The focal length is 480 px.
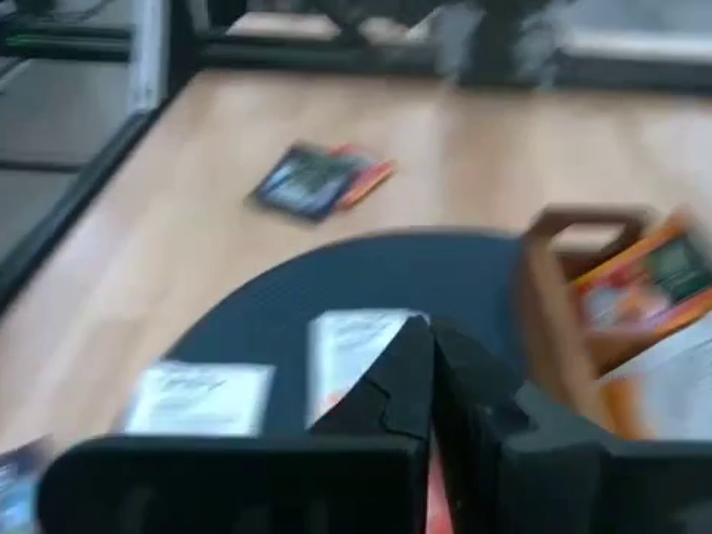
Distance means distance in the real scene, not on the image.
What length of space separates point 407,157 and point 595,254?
0.659ft

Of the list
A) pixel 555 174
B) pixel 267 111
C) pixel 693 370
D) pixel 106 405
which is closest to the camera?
pixel 693 370

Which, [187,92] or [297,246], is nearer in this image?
[297,246]

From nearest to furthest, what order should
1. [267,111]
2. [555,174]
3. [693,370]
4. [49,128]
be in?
[693,370]
[555,174]
[267,111]
[49,128]

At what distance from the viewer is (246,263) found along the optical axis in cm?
34.7

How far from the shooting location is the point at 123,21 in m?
0.62

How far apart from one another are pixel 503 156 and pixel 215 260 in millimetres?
275

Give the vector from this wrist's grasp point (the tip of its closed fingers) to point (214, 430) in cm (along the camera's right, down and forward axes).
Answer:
(-9.0, 6.7, 14.5)

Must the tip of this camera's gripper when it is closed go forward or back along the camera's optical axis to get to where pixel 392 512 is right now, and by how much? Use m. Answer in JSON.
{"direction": "back", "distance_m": 0.073}

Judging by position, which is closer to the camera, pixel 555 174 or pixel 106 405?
pixel 106 405

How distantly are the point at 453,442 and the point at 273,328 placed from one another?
0.757ft

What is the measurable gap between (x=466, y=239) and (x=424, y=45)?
13.07 inches

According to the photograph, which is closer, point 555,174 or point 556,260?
point 556,260

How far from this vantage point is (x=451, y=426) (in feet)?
0.27

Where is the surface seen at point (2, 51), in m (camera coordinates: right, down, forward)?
(-0.418, -0.256, 0.591)

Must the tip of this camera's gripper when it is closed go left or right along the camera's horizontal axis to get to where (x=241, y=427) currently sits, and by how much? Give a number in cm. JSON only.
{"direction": "left", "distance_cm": 7.6}

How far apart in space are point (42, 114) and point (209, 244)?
88.39 inches

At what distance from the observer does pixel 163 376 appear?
11.02 inches

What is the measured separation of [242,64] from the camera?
0.57 metres

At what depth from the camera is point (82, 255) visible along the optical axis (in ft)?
1.16

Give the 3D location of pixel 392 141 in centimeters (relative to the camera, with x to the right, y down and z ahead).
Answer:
(3.6, -12.1, 46.4)

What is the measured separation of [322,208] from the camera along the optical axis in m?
0.38

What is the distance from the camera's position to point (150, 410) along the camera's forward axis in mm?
264

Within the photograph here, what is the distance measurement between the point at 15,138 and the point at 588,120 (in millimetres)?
2221

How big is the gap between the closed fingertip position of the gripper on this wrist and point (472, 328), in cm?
20.2

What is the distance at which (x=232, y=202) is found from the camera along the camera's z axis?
39.8cm

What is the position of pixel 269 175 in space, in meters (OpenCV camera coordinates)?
(-0.072, -0.076, 0.405)
